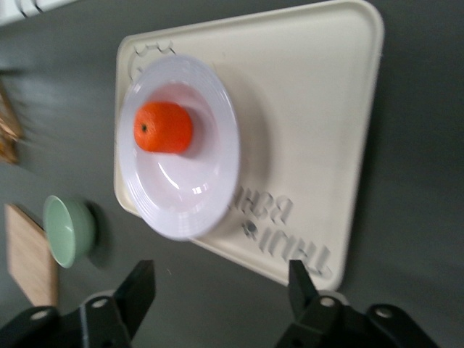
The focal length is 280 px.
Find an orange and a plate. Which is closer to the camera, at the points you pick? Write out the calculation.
Orange: pixel (163, 128), depth ≈ 31.5 cm
Plate: pixel (181, 192), depth ≈ 36.4 cm
Compare the depths: 31.5 < 36.4
Closer to the camera: orange
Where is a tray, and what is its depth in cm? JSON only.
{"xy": [297, 68], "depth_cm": 26.9}
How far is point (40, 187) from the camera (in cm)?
71.3
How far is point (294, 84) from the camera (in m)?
0.272
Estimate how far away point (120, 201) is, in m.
0.465
